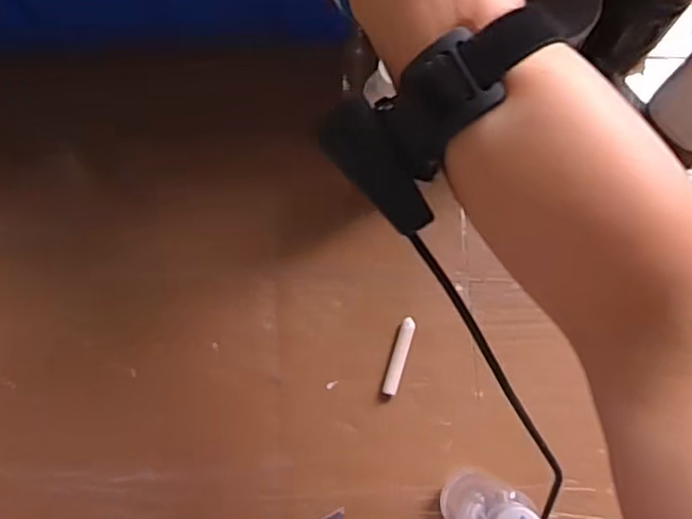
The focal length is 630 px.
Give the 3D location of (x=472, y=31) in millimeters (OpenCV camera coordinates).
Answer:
(51, -90, 256)

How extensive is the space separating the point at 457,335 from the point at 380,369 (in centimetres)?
7.9

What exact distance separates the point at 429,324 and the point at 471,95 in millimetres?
354

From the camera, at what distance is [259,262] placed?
611 mm

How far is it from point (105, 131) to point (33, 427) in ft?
0.957

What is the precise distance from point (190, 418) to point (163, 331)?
87 millimetres

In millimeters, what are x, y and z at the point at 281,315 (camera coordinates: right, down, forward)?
(-62, 54, 600)

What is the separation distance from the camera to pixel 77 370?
59.1cm

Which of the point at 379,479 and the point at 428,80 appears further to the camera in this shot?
the point at 379,479

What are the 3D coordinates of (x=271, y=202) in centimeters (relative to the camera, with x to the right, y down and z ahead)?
(-7.3, -5.5, 61.2)

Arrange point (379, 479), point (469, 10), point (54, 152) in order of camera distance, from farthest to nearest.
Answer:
point (54, 152) > point (379, 479) > point (469, 10)

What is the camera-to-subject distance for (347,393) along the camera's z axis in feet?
1.892

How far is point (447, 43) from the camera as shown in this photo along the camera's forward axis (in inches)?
10.14

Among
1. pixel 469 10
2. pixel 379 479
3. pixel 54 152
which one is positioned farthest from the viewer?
pixel 54 152

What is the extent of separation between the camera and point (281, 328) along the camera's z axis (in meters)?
0.597

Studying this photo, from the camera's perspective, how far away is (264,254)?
0.612 metres

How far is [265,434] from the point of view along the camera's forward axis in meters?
0.568

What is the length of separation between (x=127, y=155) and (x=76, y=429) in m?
0.265

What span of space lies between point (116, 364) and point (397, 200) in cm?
40.1

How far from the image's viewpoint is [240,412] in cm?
57.3

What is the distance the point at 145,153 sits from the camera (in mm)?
613

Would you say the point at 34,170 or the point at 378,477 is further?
the point at 34,170

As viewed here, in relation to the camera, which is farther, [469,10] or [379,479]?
[379,479]
